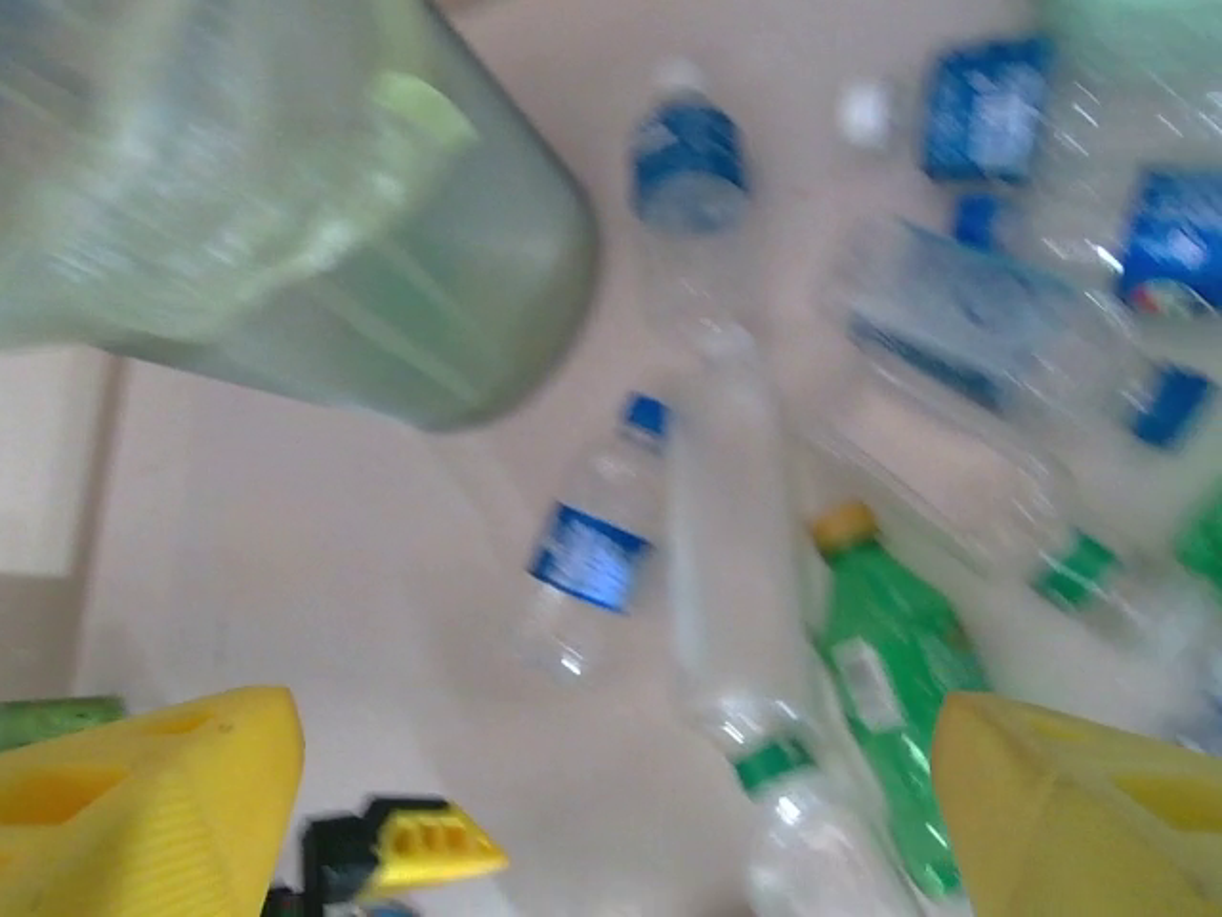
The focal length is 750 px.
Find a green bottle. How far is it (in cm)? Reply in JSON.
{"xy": [892, 644], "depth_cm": 30.0}
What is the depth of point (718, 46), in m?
0.476
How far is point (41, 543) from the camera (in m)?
0.707
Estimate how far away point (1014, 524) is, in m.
0.301
